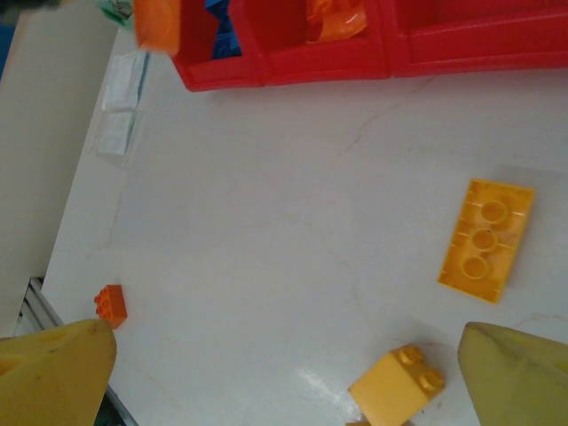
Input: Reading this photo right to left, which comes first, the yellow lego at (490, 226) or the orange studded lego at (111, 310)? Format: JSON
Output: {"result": "the yellow lego"}
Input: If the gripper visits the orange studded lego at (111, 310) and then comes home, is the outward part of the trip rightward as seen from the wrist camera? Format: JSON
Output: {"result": "no"}
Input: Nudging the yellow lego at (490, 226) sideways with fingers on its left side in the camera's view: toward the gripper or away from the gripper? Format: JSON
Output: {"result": "away from the gripper"}
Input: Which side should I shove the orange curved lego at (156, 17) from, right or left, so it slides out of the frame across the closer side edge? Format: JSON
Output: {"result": "right"}
